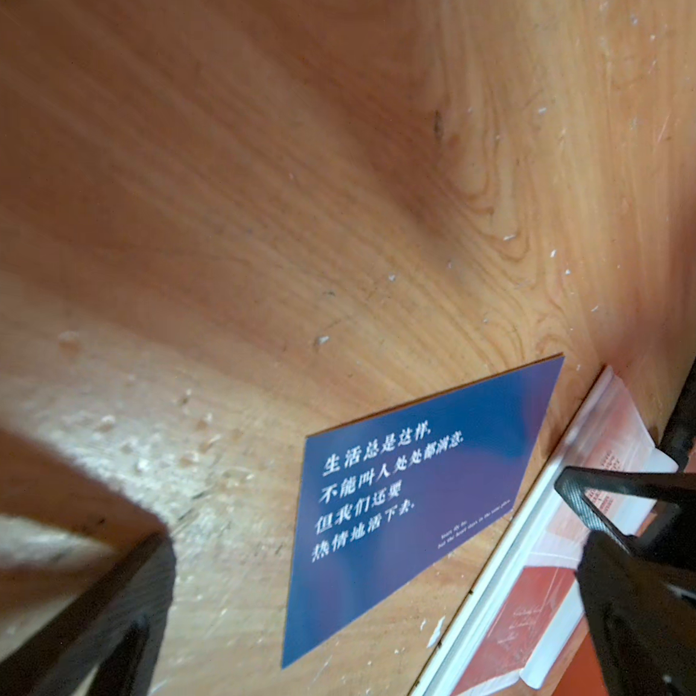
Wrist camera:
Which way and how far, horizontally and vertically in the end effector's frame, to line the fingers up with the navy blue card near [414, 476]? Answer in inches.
0.6 inches right, 1.1 inches down
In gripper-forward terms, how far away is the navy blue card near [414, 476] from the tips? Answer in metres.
0.048 metres
